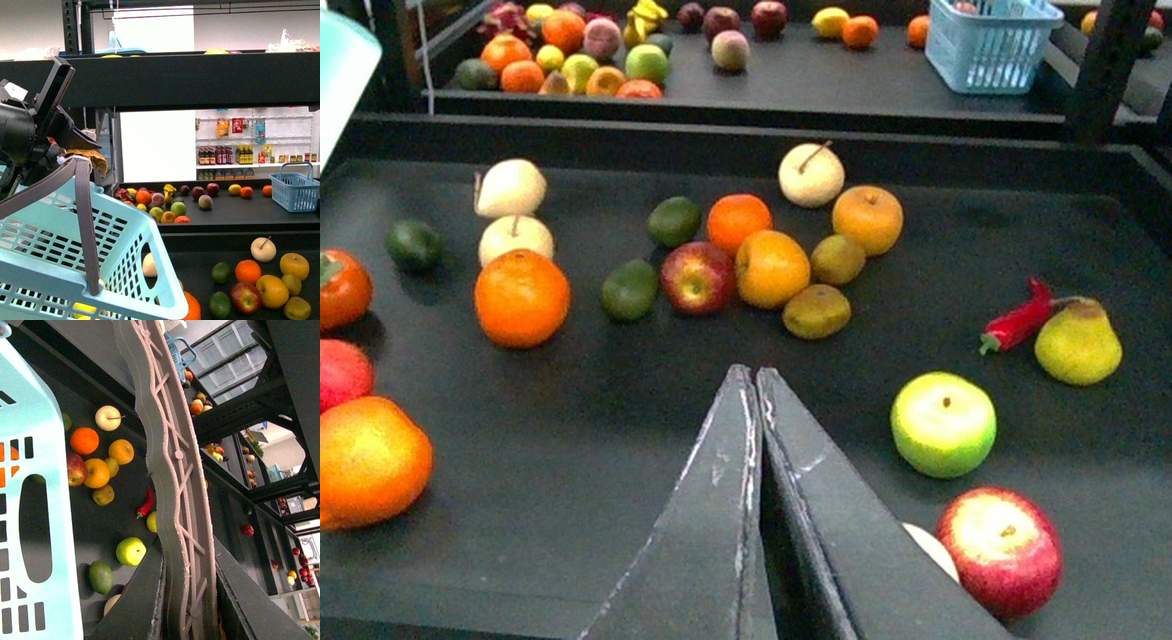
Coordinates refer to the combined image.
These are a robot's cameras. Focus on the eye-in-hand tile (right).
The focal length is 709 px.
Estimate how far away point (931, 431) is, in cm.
57.0
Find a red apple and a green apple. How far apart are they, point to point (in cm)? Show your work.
Red apple: at (1006, 548), depth ≈ 46.8 cm
Green apple: at (943, 422), depth ≈ 57.1 cm
Gap across the image ≈ 5.8 cm
Depth gap = 57.1 − 46.8 = 10.3 cm
Distance = √(gap across the image² + depth gap²) = √(5.8² + 10.3²) = 11.8 cm
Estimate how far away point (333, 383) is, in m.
0.605
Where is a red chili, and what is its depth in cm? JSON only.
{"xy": [1020, 320], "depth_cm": 73.8}
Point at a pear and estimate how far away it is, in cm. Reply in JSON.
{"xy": [1080, 344], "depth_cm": 66.2}
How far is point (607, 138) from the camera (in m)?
1.056
